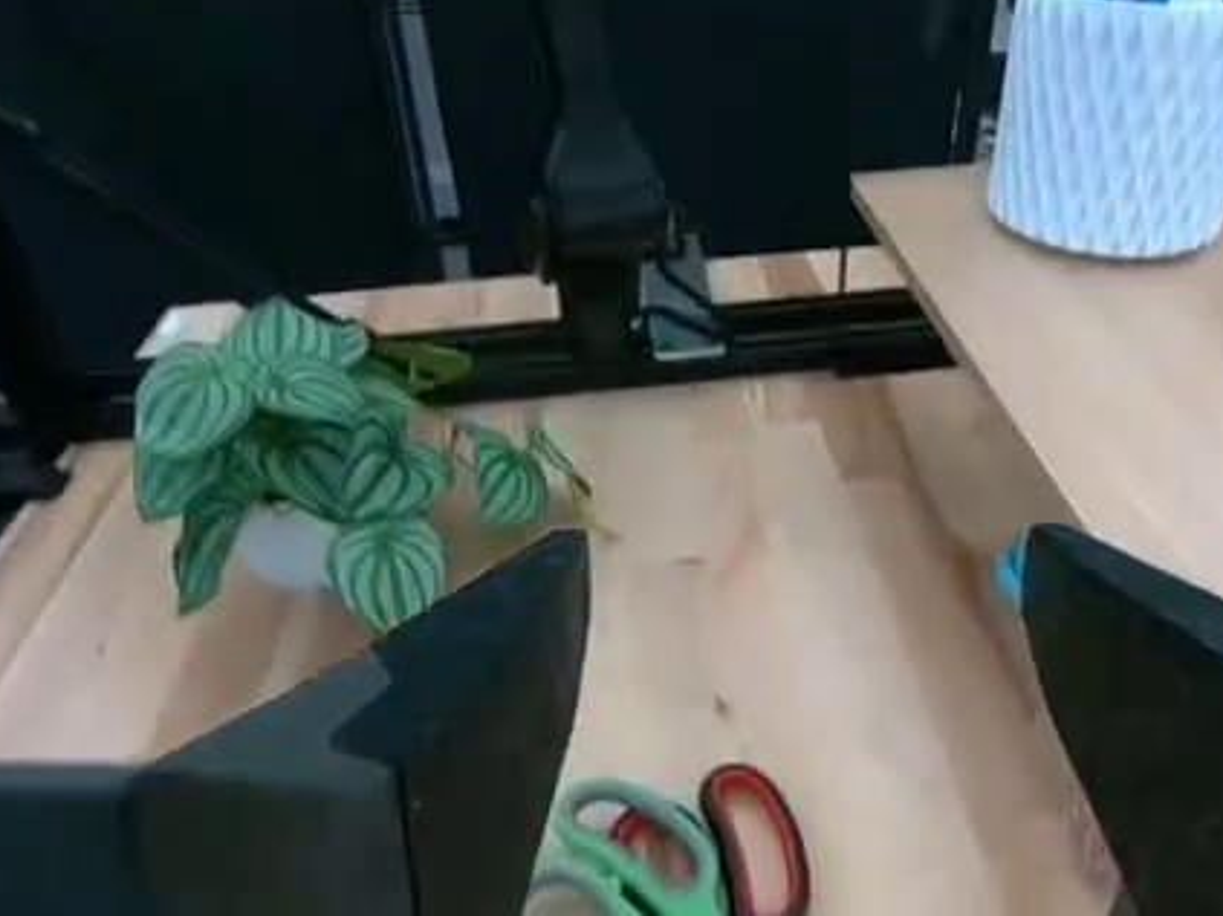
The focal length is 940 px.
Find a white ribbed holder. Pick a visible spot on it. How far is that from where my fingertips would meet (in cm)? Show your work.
Where the fingertips would meet: at (807, 563), depth ≈ 10.9 cm
White ribbed holder: at (1137, 76), depth ≈ 40.5 cm
Ahead = object depth - fingertip depth = 40.5 - 10.9 = 29.6 cm
Right of the fingertips ≈ 17.3 cm
Down from the fingertips ≈ -16.1 cm
Total distance = √(ahead² + right² + down²) = √(29.6² + 17.3² + (-16.1)²) = 37.9 cm
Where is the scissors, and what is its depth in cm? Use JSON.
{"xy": [611, 868], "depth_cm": 35.0}
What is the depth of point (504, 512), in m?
0.47
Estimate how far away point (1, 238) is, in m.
0.55
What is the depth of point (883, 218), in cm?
52.1
